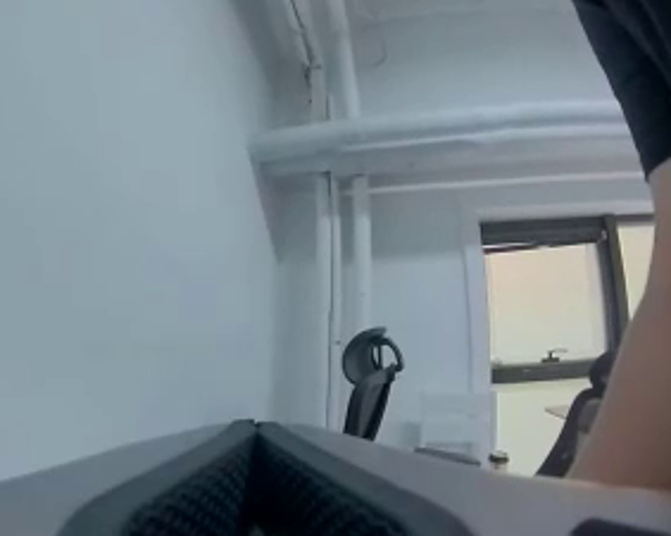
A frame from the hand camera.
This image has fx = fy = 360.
### How far away from the viewer does the point at (x=184, y=120) sit (cm)? Tell me briefly.
Estimated at 112.3 cm.

### How far back from the lens is the point at (x=272, y=410) (cm)? Tell me briefly.
Approximately 192.2 cm.

### I want to know how far the point at (x=55, y=310) is from the camera. Use cm. Tell me briefly.
The point at (x=55, y=310) sits about 58.7 cm away.

